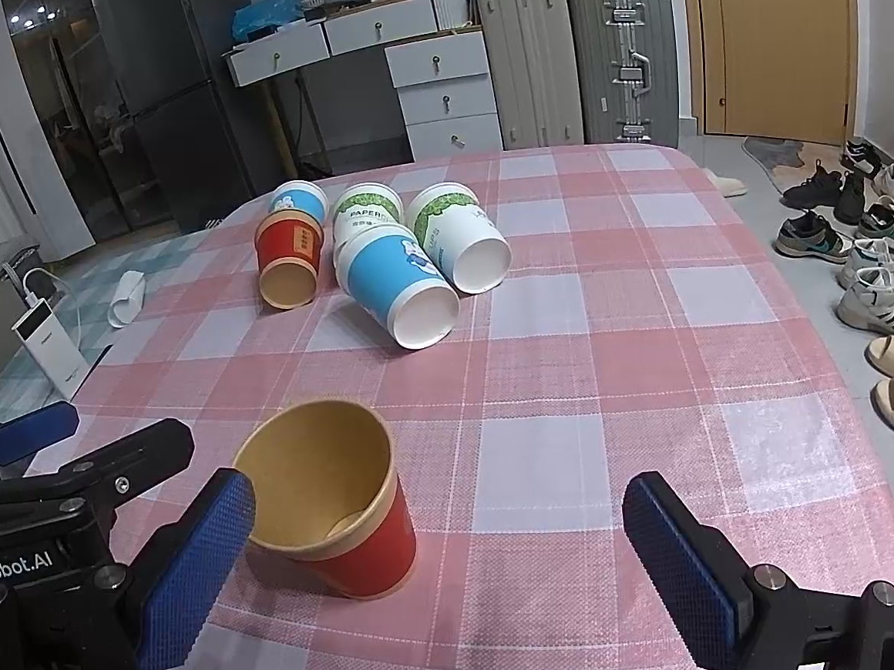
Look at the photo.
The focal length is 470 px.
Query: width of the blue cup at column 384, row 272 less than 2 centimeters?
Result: No.
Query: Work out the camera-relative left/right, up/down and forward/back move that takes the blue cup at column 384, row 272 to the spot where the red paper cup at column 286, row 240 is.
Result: Left by 10.3 centimeters, up by 4.6 centimeters and forward by 8.5 centimeters.
